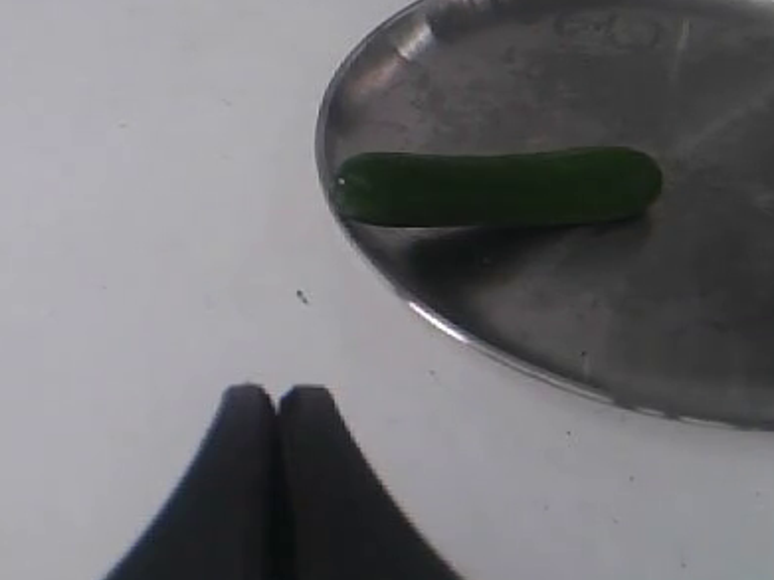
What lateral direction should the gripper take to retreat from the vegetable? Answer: left
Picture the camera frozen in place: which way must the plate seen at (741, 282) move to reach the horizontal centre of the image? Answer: left
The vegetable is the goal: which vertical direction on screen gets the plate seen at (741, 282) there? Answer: up
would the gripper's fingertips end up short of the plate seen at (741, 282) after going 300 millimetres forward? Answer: no
